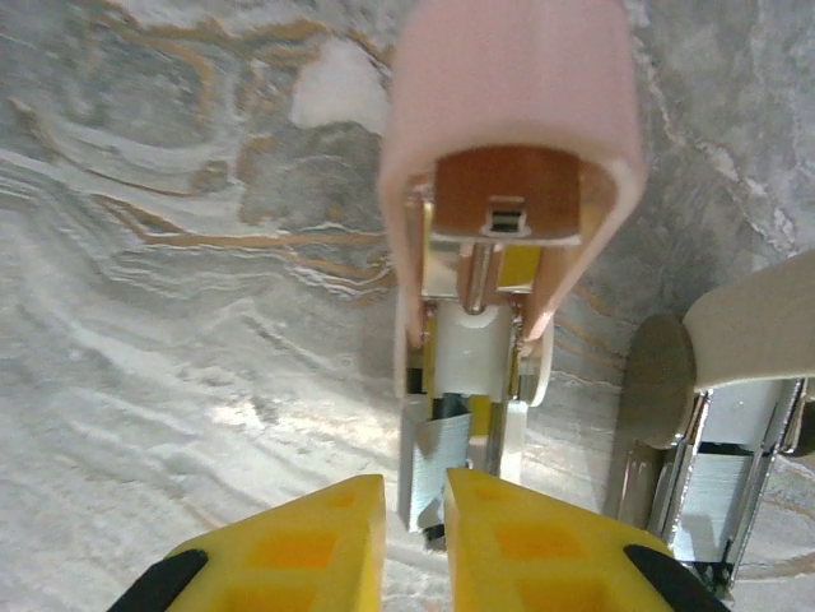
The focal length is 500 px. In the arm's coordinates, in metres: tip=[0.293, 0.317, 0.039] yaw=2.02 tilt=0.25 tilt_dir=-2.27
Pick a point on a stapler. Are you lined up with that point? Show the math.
Stapler: pixel (513, 168)
Where the gripper would land: (417, 477)
Gap right in the image ~ 0.013 m
Gap up in the image ~ 0.058 m
Image right, in the arm's axes = (cos(yaw), sin(yaw)) = (cos(2.02), sin(2.02)) = (-0.434, 0.901)
Image up, in the arm's axes = (-sin(yaw), cos(yaw)) = (-0.901, -0.434)
Move = gap right * image right + gap up * image up = 0.013 * (-0.434, 0.901) + 0.058 * (-0.901, -0.434) = (-0.058, -0.013) m
New position = tip + move = (0.293, 0.317) + (-0.058, -0.013) = (0.235, 0.304) m
Distance to move = sqrt((-0.058)**2 + (-0.013)**2) = 0.059 m
Lined up (within 0.02 m)? 0.059 >= 0.02, so no
